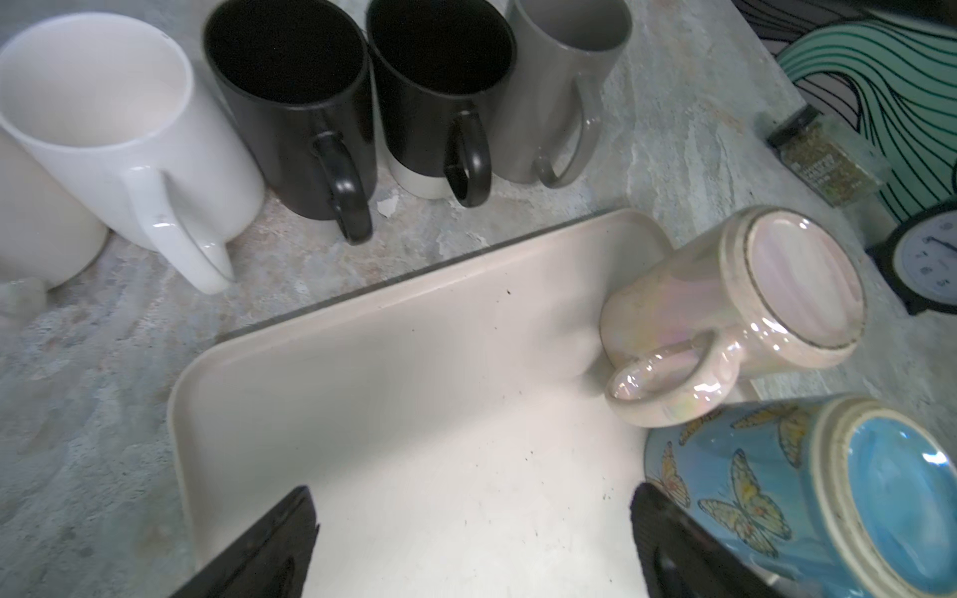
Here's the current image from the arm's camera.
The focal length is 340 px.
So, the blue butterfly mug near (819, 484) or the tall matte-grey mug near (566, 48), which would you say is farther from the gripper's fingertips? the tall matte-grey mug
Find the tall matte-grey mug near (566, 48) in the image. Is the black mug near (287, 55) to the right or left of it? left
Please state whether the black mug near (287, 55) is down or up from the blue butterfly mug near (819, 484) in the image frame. up
